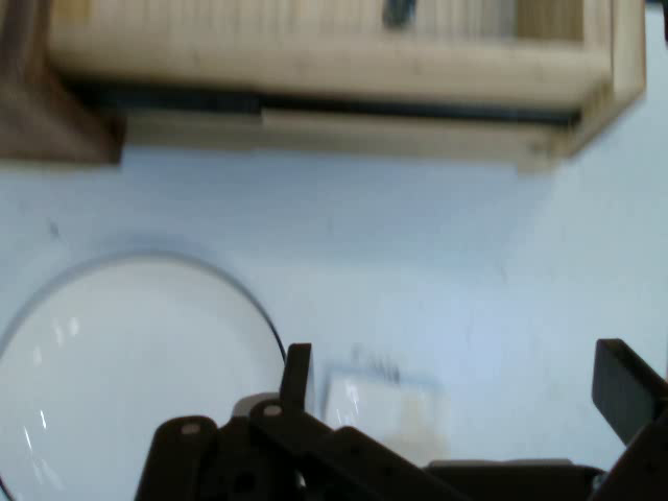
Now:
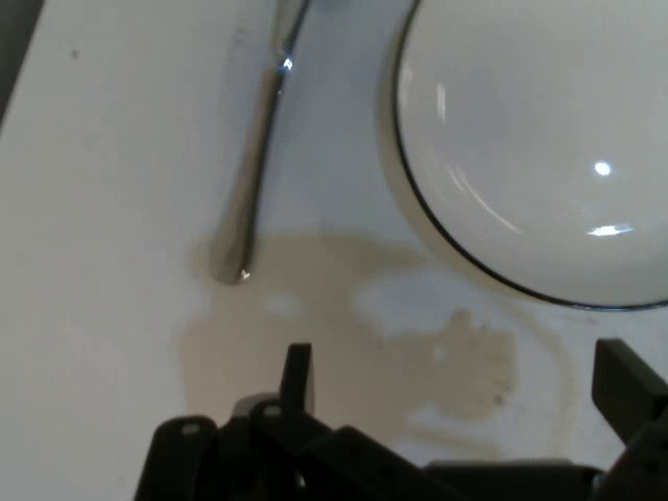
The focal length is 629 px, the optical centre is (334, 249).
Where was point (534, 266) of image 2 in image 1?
out of view
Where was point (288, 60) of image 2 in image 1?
out of view
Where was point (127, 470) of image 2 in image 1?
out of view
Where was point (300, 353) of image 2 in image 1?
on the gripper
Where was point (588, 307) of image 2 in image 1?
out of view
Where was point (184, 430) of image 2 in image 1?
on the gripper
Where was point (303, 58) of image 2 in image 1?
out of view
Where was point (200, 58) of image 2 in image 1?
out of view
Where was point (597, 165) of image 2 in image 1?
hidden
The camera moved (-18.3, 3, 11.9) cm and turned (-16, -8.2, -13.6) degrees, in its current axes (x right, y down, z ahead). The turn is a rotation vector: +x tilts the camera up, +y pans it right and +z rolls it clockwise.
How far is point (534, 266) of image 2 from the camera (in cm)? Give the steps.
Match in image 1: out of view, so can't triangulate
Depth ≈ 29.3 cm
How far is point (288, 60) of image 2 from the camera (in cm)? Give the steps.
Match in image 1: out of view, so can't triangulate
Depth ≈ 32.2 cm
